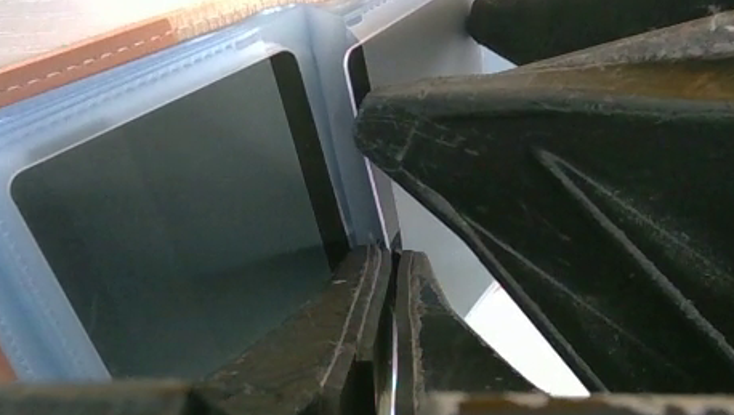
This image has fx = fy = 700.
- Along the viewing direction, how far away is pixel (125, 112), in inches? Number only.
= 5
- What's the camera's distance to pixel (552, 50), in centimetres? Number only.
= 15
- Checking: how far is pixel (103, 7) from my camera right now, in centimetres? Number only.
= 12
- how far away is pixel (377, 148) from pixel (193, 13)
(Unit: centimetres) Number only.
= 4
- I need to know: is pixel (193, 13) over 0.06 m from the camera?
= yes
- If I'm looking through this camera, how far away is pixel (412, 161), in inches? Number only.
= 5
